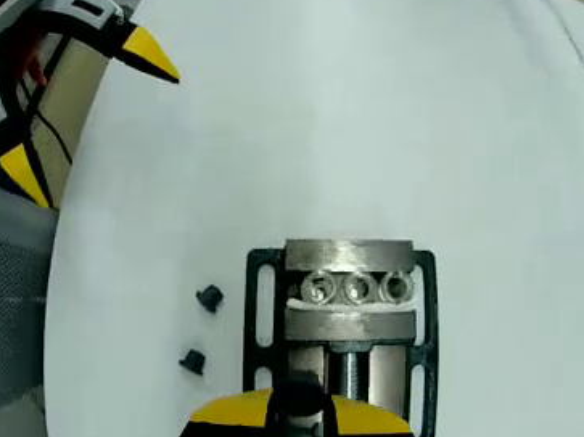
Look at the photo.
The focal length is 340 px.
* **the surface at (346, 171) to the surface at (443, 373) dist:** 0.17 m.
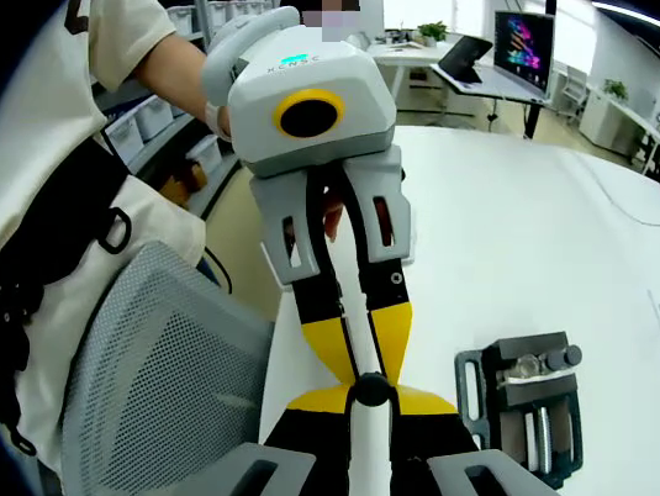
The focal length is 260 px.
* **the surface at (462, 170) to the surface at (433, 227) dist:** 0.16 m.
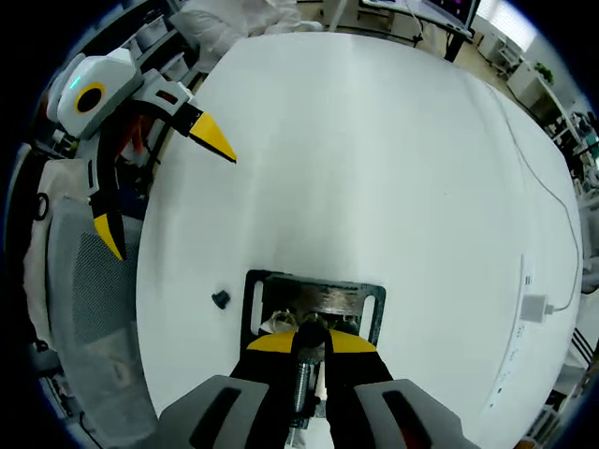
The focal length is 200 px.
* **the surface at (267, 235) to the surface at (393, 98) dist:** 0.26 m.
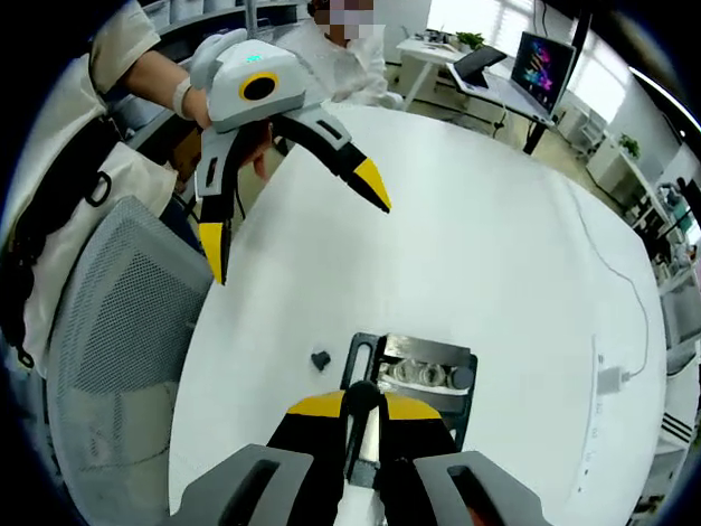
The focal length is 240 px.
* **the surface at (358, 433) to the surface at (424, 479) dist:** 0.17 m.
